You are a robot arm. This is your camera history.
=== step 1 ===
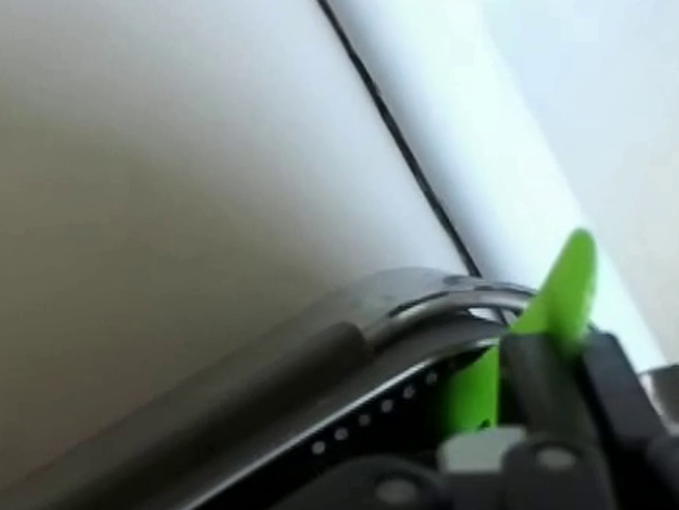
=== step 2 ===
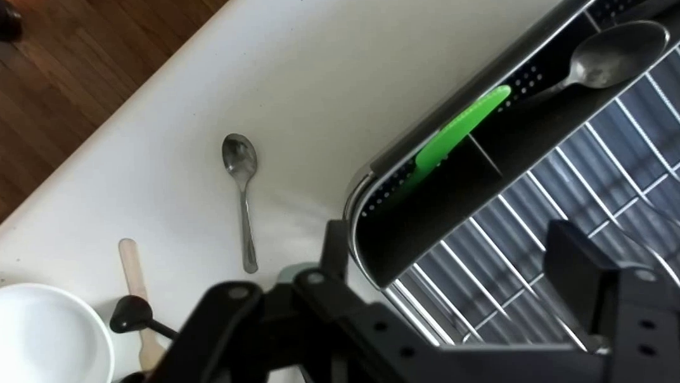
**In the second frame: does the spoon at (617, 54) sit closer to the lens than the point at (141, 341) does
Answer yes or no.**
Yes.

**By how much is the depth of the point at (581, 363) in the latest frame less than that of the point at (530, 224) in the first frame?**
29.7 centimeters.

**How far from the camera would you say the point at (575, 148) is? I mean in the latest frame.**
Approximately 37.6 centimeters.

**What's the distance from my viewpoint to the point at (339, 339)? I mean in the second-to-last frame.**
Approximately 25.1 centimeters.

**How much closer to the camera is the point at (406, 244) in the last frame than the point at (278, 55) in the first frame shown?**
7.3 centimeters.

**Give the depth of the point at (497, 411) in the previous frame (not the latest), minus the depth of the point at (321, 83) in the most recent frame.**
-25.7 centimeters.

